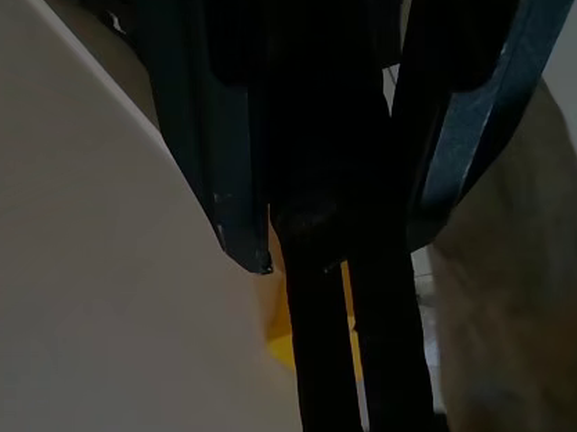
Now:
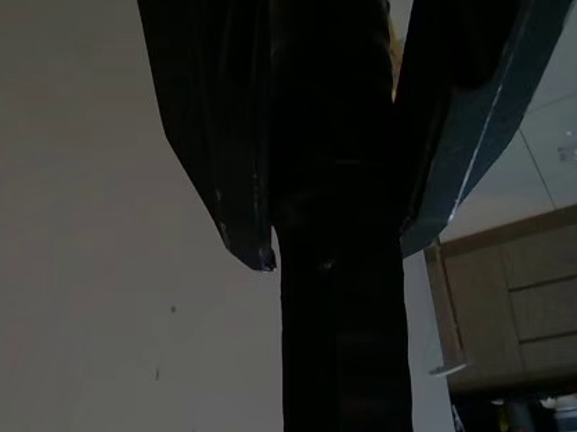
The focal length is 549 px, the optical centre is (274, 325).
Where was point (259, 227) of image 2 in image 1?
on the gripper
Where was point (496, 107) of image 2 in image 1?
on the gripper
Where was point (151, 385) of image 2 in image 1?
out of view
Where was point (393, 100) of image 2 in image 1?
on the gripper
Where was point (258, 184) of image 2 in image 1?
on the gripper
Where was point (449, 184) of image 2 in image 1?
on the gripper
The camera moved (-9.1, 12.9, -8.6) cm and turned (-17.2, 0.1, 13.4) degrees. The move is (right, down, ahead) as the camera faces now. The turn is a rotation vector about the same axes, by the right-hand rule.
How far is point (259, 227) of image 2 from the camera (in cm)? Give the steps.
Same point in image 1: it moves with the camera, so can't triangulate
Depth ≈ 8.8 cm
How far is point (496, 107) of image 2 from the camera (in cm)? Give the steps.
Same point in image 1: it moves with the camera, so can't triangulate
Depth ≈ 7.3 cm
